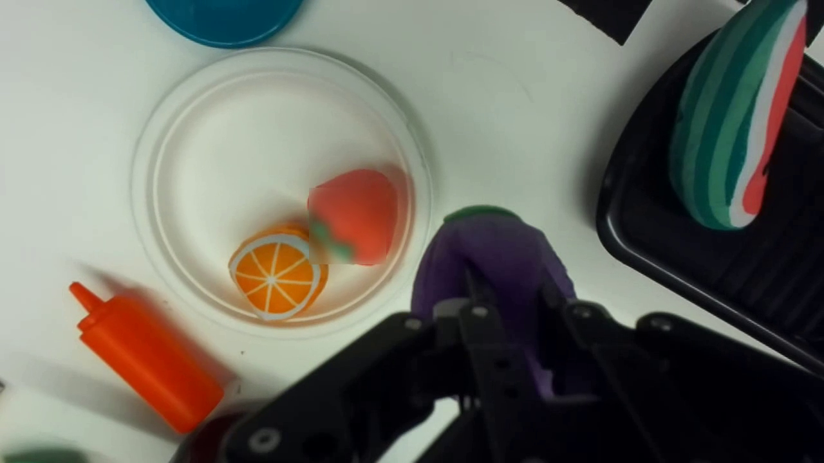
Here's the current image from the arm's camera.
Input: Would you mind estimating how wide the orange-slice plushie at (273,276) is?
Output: approx. 42 millimeters
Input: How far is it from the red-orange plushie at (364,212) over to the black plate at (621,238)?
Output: approx. 159 millimeters
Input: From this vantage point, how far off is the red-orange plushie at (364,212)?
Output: approx. 262 millimeters
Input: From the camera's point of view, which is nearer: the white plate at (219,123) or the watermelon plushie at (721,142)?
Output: the watermelon plushie
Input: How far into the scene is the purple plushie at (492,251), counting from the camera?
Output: approx. 158 millimeters
